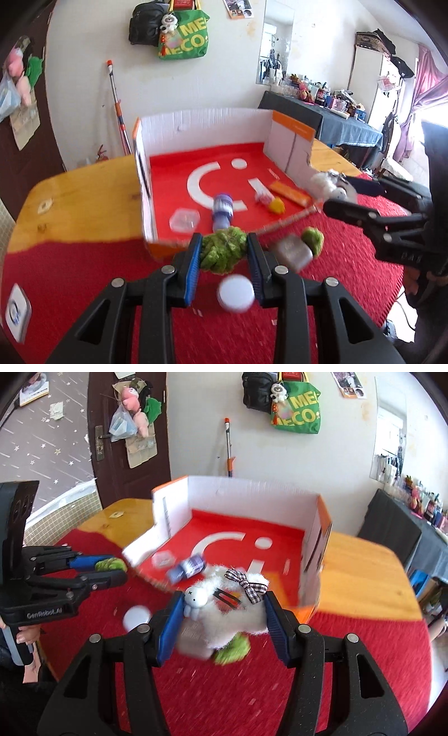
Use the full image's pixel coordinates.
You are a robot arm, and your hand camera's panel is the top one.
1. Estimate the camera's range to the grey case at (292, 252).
Close to 18.6 cm.
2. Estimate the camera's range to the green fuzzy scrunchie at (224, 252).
Around 10.1 cm.
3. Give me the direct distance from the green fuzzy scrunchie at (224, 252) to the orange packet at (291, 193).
Straight line: 20.6 cm.
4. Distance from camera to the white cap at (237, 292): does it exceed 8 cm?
Yes
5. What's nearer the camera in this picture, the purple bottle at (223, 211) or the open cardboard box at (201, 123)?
The nearer one is the purple bottle.
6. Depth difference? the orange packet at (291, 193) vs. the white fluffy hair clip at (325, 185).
I'd say 12.8 cm.
